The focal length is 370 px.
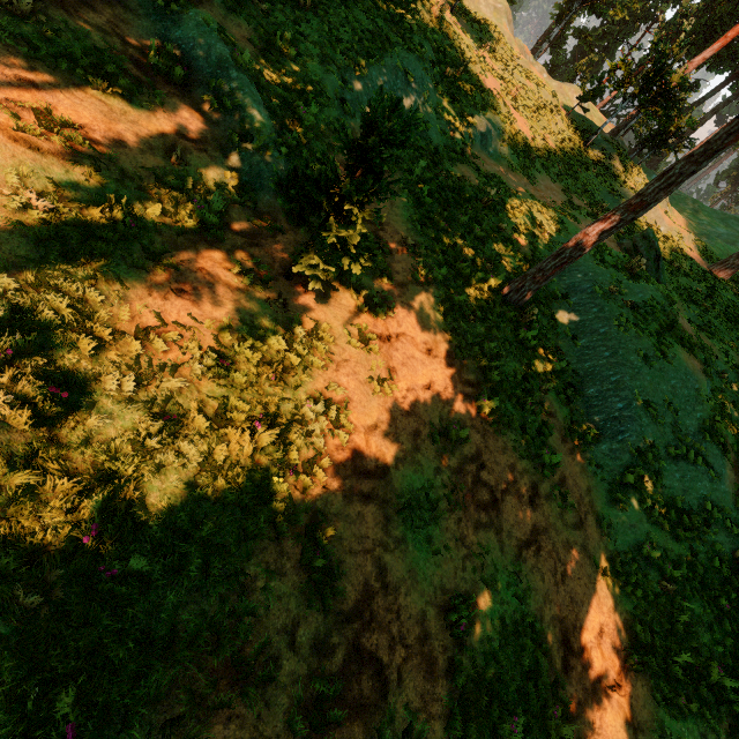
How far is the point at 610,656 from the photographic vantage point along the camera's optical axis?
304 inches

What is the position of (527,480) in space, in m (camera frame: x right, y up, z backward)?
(3.81, -2.70, -8.94)

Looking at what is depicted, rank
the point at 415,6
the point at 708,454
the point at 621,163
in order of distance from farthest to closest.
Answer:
the point at 621,163, the point at 415,6, the point at 708,454

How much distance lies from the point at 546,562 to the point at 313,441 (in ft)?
19.8

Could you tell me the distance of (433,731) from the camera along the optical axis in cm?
505

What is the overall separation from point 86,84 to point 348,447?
7.39 m

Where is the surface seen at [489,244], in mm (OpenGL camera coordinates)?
(4225, 4429, -13062)

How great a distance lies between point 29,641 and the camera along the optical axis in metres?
3.21

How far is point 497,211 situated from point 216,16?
1060 cm

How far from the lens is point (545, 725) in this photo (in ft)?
19.9

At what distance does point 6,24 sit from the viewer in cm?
557

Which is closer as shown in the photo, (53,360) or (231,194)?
(53,360)

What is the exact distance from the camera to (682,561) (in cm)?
979

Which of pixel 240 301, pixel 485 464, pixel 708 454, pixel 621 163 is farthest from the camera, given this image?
pixel 621 163

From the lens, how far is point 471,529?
7.22m

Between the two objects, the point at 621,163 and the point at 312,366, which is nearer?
the point at 312,366

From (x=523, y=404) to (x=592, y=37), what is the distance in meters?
64.7

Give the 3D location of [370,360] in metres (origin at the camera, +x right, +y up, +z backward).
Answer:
(0.01, 0.18, -7.57)

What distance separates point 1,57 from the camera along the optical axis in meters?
5.31

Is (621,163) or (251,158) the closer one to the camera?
(251,158)

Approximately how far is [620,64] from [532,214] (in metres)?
18.1

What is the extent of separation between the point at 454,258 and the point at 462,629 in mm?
9515

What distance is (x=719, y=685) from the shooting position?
8156mm
